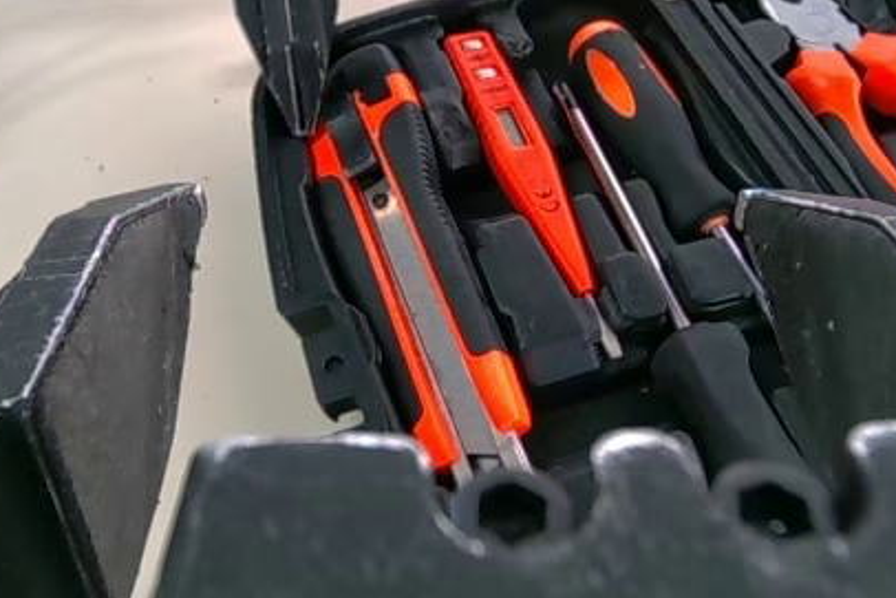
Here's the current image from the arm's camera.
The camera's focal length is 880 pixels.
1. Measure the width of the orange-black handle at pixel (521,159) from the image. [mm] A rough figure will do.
18 millimeters.
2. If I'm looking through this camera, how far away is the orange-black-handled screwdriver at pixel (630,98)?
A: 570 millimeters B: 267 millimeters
B
